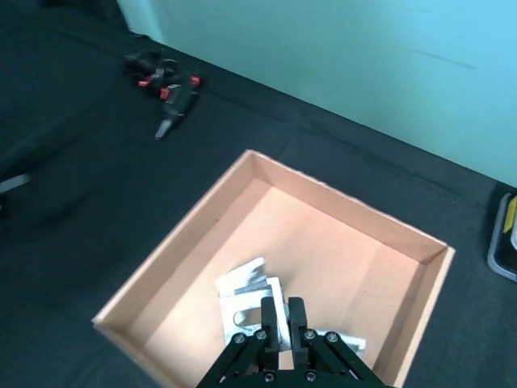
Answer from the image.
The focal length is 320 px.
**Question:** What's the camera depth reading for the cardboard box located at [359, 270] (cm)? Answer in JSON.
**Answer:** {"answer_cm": 28.5}

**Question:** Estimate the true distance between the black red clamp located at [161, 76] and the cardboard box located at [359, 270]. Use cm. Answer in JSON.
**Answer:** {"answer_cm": 32.5}

